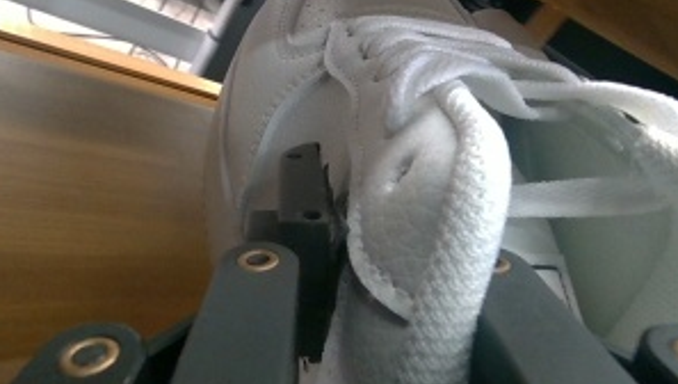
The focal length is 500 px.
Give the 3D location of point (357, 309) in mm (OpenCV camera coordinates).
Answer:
(3, 19, 79)

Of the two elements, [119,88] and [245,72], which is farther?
[119,88]

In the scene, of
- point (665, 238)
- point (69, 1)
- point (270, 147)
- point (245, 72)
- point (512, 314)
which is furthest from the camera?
point (69, 1)

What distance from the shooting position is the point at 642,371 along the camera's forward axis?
0.062 meters

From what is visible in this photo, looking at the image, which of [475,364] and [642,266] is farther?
[642,266]

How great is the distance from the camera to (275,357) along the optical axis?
5.6 cm

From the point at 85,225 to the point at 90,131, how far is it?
6.6 centimetres

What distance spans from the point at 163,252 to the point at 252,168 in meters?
0.082

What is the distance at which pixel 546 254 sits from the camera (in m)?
0.106

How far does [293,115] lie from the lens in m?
0.135

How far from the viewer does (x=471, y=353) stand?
0.069 metres

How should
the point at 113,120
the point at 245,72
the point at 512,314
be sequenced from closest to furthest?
the point at 512,314 → the point at 245,72 → the point at 113,120

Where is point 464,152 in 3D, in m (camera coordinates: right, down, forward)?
(0.019, -0.006, 0.078)

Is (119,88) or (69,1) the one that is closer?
(119,88)

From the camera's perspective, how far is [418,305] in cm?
7.1

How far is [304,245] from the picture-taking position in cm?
8.4

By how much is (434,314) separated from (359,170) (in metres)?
0.033

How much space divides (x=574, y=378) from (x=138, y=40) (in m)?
1.980

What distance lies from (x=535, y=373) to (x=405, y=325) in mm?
20

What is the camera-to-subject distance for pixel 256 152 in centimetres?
13.9

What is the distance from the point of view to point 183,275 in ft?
0.644

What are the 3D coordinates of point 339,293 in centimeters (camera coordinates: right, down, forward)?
(0.0, 1.7, 8.5)

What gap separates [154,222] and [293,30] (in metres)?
0.107
